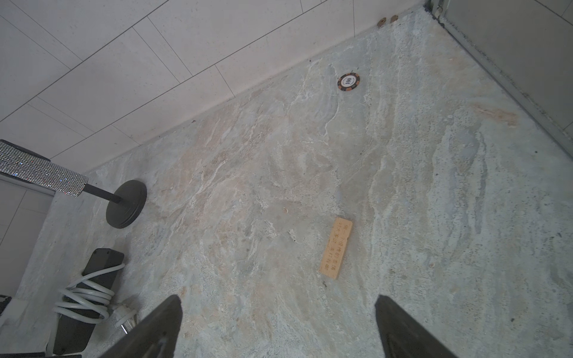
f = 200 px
Question: What distance is there between the surface at (470,87) and the surface at (484,45)?
Answer: 2.1 inches

Question: Find the distance between the surface at (428,28) and the camera.
Answer: 14.3 inches

Question: Relative to the camera, is the surface at (420,43) farther off than the surface at (470,87)?
Answer: Yes

Question: Looking at this photo, what's the depth of the surface at (350,26)?
Answer: 17.0 inches

Question: What's the z-distance of the surface at (44,98) from the camera?
Answer: 17.4 inches

Question: Can you tell how far the surface at (484,45) is from the camera?
Answer: 11.4 inches

Question: Next, the distance between the surface at (44,98) and the surface at (511,203).
Answer: 33.0 inches

Question: What distance is there between the surface at (428,28) and the surface at (420,43)?
Answer: 1.3 inches

